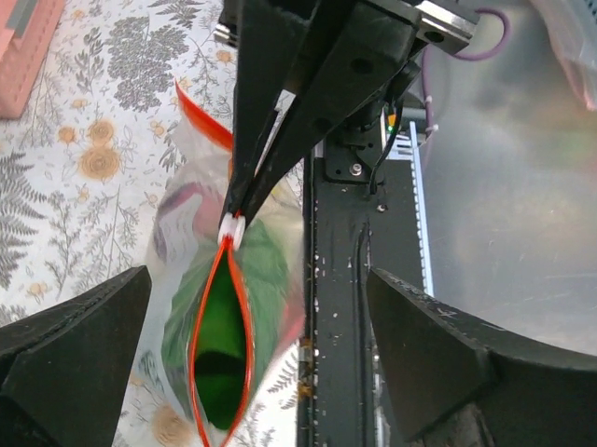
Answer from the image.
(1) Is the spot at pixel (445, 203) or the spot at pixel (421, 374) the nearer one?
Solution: The spot at pixel (421, 374).
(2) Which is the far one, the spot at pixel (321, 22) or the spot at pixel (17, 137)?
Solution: The spot at pixel (17, 137).
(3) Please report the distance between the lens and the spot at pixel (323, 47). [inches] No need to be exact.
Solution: 5 inches.
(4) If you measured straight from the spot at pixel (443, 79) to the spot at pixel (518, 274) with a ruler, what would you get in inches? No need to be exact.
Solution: 11 inches.
